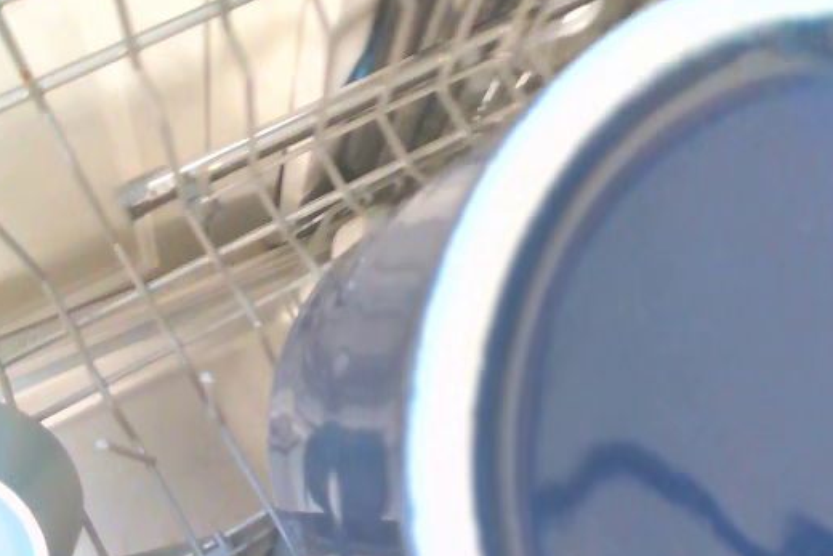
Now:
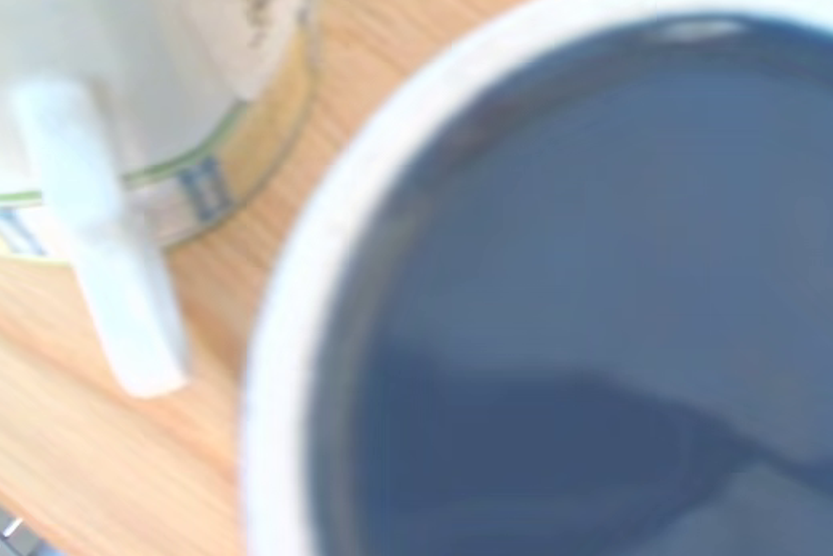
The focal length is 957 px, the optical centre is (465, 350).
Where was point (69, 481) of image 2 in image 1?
out of view
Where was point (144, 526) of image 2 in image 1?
out of view
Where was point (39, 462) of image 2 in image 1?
out of view
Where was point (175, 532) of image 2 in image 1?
out of view
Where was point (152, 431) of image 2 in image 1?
out of view
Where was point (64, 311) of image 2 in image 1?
out of view
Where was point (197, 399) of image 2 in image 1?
out of view
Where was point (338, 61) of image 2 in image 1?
out of view
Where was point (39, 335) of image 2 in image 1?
out of view
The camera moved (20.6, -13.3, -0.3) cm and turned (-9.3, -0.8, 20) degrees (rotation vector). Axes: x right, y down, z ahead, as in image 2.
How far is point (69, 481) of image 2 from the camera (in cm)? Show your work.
Match in image 1: out of view, so can't triangulate
Depth ~ 16.7 cm
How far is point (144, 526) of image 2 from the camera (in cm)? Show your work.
Match in image 1: out of view, so can't triangulate
Depth ~ 16.9 cm
